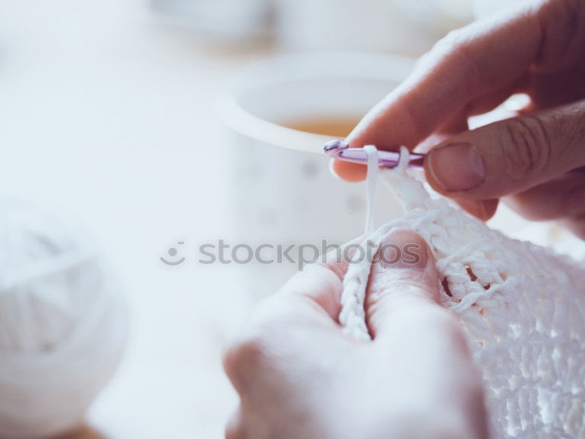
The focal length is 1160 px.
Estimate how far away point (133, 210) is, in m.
0.597
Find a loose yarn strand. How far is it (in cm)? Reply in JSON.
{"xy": [371, 186], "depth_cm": 36.2}
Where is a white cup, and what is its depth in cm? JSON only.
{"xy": [298, 156], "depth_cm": 42.9}
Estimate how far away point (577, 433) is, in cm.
37.5
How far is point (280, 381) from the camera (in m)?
0.304
